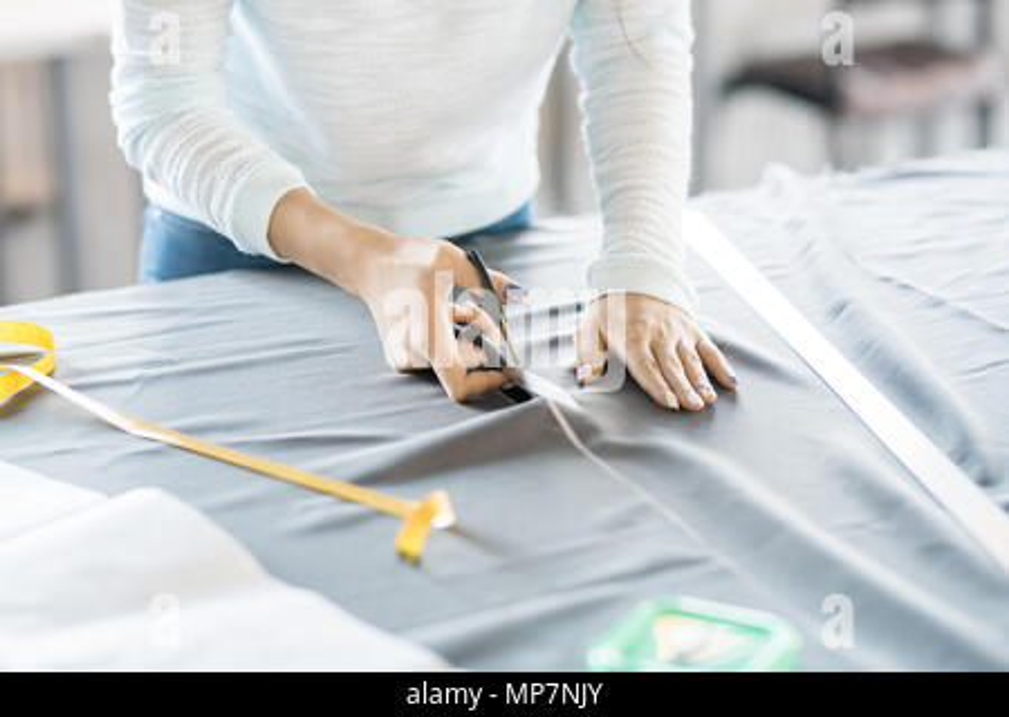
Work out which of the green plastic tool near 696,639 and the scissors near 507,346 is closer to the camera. green plastic tool
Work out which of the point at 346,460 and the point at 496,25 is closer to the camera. point at 346,460
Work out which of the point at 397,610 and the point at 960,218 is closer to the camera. point at 397,610
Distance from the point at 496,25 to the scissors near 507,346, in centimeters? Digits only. 30
